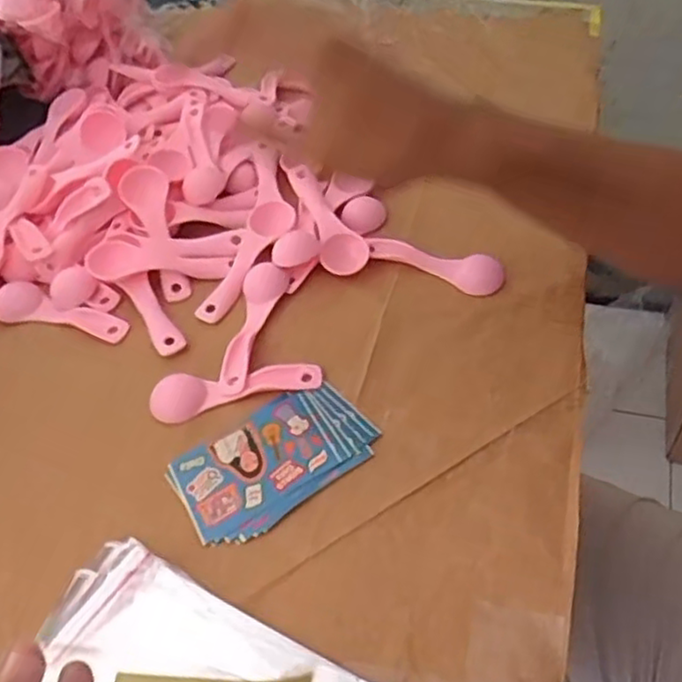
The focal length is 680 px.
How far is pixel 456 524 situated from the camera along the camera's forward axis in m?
0.396

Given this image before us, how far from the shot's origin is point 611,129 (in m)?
1.260

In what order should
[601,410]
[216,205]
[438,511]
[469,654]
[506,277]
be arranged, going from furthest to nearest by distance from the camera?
1. [601,410]
2. [216,205]
3. [506,277]
4. [438,511]
5. [469,654]

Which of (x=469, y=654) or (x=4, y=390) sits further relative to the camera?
(x=4, y=390)

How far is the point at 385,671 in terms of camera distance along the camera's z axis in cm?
35.4

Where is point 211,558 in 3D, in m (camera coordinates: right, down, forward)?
(-0.073, 0.123, 0.398)

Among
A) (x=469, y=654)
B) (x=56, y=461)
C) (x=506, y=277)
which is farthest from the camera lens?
(x=506, y=277)

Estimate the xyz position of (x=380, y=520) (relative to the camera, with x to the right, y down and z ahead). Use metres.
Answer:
(0.024, 0.104, 0.399)

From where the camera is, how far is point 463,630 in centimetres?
36.3

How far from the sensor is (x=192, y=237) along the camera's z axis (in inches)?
21.63

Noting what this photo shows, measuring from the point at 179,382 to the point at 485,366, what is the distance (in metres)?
0.207

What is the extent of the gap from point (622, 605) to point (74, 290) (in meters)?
0.501

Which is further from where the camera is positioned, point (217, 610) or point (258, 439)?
point (258, 439)

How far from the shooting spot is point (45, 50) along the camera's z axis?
0.649 meters

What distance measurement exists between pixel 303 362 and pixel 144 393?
10.9cm

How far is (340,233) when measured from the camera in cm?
51.9

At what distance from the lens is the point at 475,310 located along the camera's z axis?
488 millimetres

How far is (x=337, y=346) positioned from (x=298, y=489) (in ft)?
0.352

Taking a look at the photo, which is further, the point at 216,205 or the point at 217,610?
the point at 216,205

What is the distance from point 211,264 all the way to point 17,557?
23.4 cm

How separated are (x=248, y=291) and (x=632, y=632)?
41.0 cm

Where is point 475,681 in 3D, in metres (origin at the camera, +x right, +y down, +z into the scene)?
(0.069, 0.174, 0.349)

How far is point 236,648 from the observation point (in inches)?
14.38
